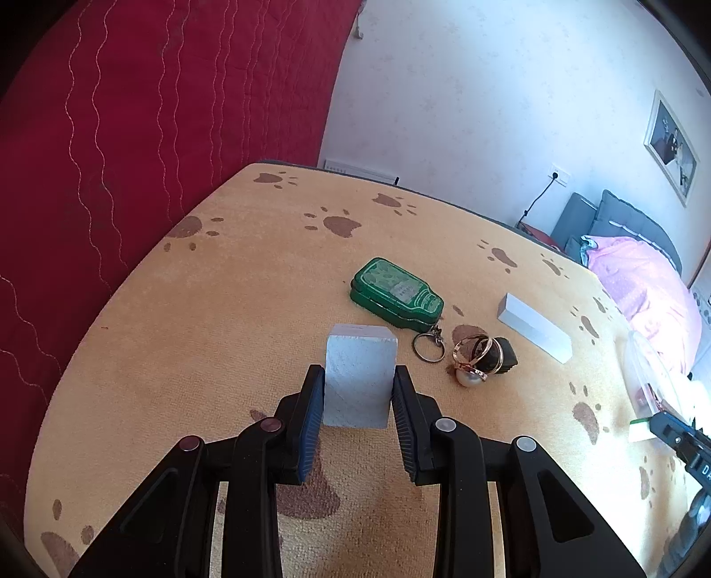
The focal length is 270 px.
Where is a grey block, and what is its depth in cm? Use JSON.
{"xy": [358, 387], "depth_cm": 11.3}
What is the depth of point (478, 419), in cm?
15.1
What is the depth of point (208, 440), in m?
0.106
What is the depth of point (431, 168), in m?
1.341
